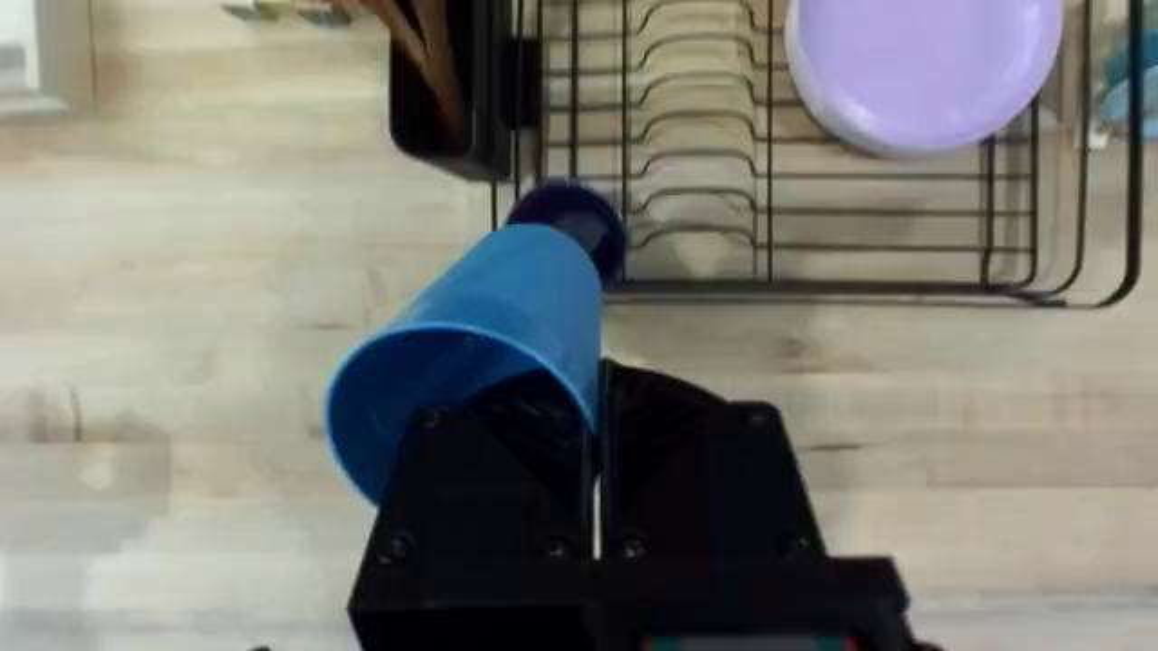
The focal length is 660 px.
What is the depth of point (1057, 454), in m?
0.502
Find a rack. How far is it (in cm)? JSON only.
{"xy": [816, 199], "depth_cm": 50.9}
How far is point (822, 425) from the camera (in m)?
0.511
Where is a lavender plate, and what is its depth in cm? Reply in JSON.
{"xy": [923, 66], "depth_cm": 45.8}
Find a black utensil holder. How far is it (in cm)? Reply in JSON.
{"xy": [444, 91], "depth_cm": 41.0}
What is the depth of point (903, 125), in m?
0.441
